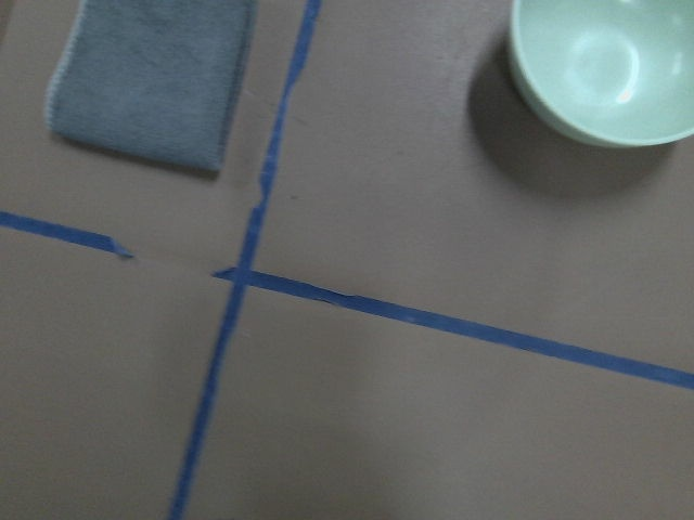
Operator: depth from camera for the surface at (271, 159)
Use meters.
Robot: Maybe 0.326 m.
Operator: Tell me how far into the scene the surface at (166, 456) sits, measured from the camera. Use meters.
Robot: Maybe 0.324 m.
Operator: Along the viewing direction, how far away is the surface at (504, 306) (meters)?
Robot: Roughly 0.319 m from the viewpoint.
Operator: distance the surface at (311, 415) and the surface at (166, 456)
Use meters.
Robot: 0.098 m or so.
